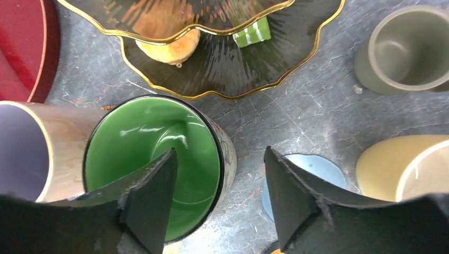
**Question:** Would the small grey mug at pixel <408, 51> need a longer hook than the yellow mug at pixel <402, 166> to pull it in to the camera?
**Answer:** Yes.

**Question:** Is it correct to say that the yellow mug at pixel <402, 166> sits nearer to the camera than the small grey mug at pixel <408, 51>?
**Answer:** Yes.

